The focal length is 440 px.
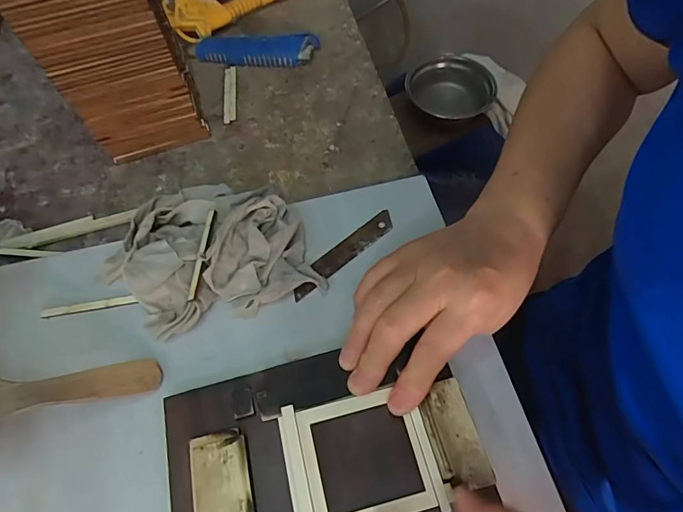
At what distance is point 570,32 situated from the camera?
37.5 cm

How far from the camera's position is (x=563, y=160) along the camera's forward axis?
323mm

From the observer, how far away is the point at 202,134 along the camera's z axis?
16.79 inches

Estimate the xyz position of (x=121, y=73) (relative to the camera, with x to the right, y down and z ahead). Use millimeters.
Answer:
(-173, -144, 346)

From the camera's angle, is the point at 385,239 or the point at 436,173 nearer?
the point at 385,239

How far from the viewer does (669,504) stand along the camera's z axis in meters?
0.28

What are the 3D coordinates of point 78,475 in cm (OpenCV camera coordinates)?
(-16.8, 14.1, 28.1)

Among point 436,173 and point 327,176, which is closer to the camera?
point 327,176

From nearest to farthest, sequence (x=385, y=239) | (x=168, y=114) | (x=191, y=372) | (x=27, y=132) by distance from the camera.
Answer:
(x=191, y=372) < (x=385, y=239) < (x=168, y=114) < (x=27, y=132)

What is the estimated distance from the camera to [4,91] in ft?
1.56

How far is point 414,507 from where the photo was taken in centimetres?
25.4

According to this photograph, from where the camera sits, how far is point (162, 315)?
31.9cm

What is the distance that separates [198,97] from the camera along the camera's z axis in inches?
18.01

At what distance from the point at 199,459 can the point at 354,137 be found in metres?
0.30

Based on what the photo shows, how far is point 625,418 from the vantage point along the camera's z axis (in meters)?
0.30

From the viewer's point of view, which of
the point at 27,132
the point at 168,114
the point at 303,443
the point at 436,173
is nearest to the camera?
the point at 303,443

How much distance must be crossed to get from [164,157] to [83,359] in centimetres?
20.0

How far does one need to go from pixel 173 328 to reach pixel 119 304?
54 mm

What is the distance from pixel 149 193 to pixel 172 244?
9.7 centimetres

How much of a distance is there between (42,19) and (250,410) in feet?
0.97

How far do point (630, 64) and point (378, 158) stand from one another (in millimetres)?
217

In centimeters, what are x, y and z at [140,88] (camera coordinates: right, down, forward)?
(-16.5, -13.8, 36.3)

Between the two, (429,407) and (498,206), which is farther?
(498,206)
